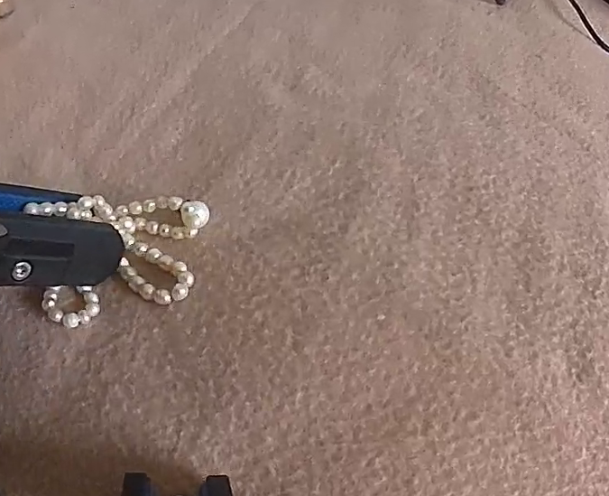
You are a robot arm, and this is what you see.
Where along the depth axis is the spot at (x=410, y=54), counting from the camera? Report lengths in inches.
9 inches
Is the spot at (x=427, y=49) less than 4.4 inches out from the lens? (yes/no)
no
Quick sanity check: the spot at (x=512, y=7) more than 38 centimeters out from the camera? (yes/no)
no
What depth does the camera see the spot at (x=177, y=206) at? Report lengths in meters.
0.17 meters
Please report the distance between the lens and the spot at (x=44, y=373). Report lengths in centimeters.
13 centimeters
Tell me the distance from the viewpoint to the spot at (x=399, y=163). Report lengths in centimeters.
19 centimeters
